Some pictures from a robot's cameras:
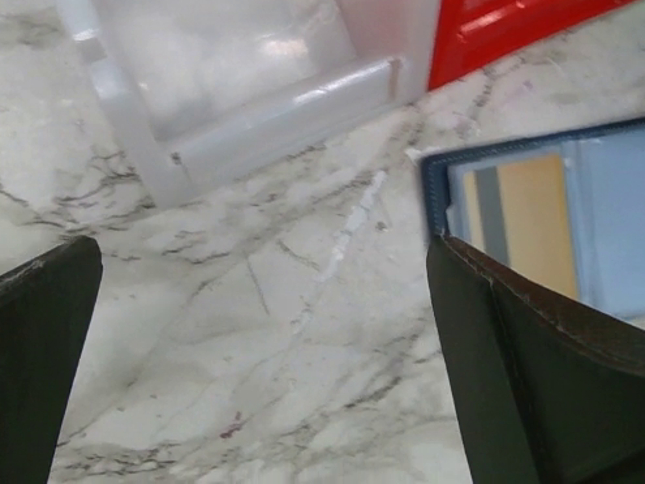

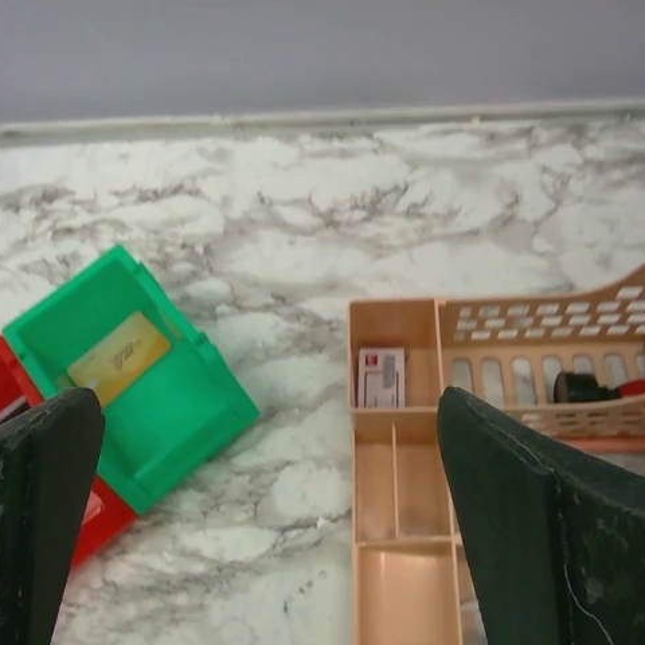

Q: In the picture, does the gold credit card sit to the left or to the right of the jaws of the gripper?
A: Left
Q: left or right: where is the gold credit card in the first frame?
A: Right
